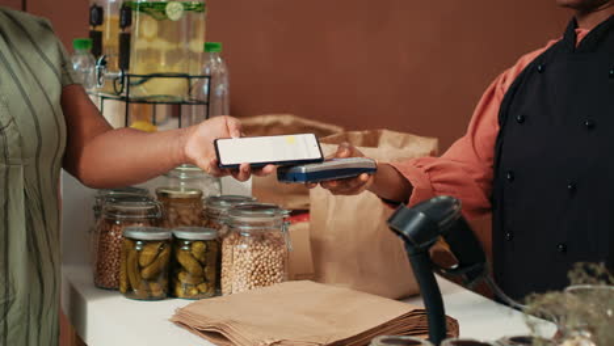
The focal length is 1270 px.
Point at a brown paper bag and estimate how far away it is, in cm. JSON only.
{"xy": [364, 223], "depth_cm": 215.0}
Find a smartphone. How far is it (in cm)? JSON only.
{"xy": [269, 151], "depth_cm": 190.2}
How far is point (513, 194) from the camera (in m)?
2.26
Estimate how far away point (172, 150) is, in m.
2.03
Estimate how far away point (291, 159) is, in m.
1.91
